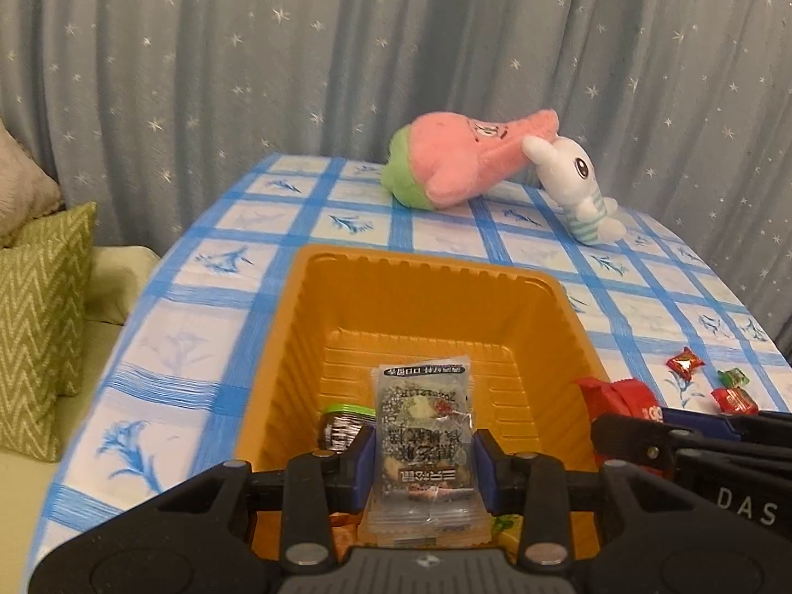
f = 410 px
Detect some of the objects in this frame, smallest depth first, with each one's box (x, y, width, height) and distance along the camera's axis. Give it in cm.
- red wrapped candy: [711, 388, 48, 28]; 31.7 cm
- orange plastic bin: [236, 245, 372, 225]; 32.6 cm
- green wrapped candy: [718, 367, 32, 22]; 36.4 cm
- red wrapped candy: [666, 347, 39, 35]; 37.0 cm
- pink plush toy: [381, 110, 178, 100]; 46.8 cm
- white plush toy: [522, 136, 104, 108]; 47.3 cm

